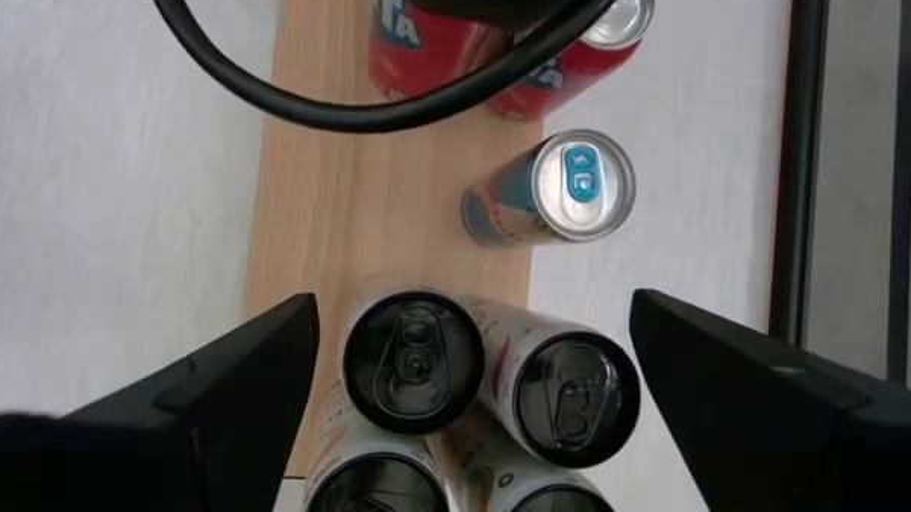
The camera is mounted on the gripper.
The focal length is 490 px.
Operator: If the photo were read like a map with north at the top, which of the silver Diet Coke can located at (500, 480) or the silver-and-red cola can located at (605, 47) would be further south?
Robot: The silver Diet Coke can.
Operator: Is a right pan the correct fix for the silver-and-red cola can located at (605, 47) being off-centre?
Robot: Yes.
